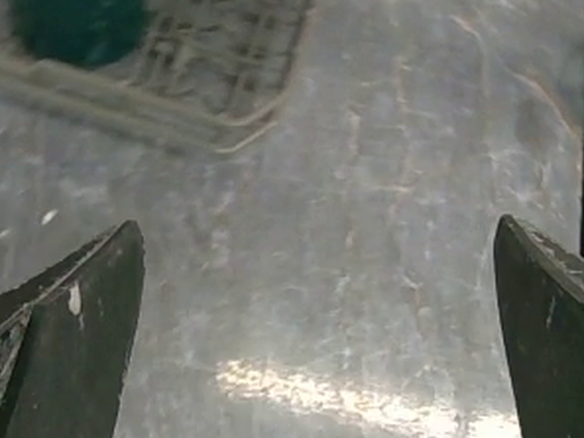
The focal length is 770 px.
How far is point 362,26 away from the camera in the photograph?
1.912 feet

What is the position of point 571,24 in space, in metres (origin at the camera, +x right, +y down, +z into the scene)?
(0.237, -0.165, 0.632)

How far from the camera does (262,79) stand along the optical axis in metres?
0.543

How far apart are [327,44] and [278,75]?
0.051 m

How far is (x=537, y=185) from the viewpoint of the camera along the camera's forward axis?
56.2cm

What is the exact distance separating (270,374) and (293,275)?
64 mm

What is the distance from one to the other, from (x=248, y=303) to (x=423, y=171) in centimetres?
16.0

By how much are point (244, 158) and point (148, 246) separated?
8.9 cm

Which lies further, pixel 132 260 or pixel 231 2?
pixel 231 2

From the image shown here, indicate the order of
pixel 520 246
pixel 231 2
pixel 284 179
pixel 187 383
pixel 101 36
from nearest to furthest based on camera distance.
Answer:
pixel 520 246 → pixel 187 383 → pixel 101 36 → pixel 284 179 → pixel 231 2

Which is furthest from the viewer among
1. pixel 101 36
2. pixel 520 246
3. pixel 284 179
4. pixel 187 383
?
pixel 284 179

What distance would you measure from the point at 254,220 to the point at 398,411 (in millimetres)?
148

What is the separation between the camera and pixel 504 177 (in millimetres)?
558

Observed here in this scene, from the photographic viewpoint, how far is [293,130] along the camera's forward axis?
0.535 metres

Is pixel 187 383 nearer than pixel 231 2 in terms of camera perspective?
Yes

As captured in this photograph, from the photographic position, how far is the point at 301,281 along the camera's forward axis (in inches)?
19.50

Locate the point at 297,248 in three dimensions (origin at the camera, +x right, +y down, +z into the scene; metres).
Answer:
(0.004, 0.018, 0.503)

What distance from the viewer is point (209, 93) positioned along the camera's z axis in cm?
53.1

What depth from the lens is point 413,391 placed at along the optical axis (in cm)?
48.4

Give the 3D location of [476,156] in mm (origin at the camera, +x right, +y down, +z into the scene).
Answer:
(136, -46, 560)

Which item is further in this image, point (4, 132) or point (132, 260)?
point (4, 132)

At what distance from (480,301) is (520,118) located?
0.155m

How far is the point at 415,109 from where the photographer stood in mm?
565
